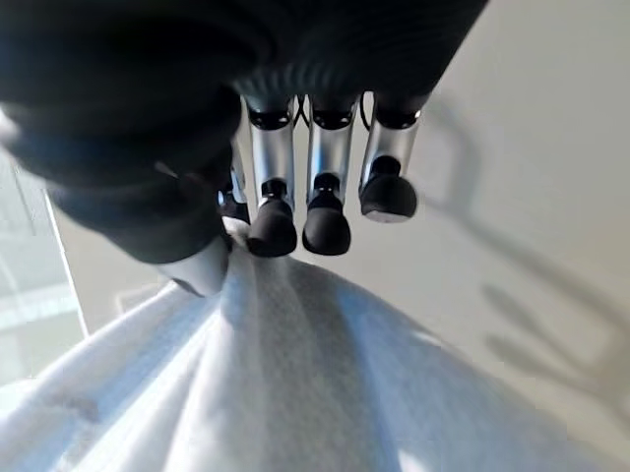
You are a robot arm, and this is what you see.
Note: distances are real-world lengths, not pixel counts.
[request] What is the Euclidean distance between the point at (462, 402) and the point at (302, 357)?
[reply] About 1.9 inches.
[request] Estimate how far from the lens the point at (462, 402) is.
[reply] About 3.6 inches.
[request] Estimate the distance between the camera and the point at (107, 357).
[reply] About 3.9 inches.
